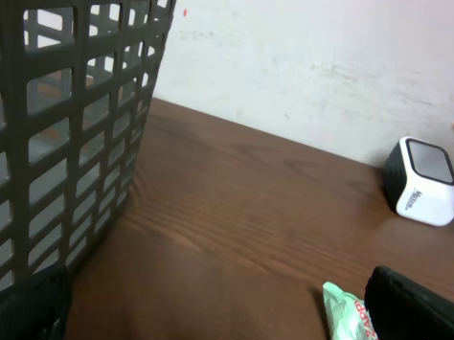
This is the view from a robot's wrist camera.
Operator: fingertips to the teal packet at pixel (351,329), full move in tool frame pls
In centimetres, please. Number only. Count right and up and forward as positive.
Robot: (11.3, -15.9, 10.3)
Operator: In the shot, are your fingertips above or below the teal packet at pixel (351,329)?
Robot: Above.
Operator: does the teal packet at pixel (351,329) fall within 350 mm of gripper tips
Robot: Yes.
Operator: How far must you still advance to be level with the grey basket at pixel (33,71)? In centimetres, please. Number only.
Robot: 3.9
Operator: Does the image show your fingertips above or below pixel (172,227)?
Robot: Below.
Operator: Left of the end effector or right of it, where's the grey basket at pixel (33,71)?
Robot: left
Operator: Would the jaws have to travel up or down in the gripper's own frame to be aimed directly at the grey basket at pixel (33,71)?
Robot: up
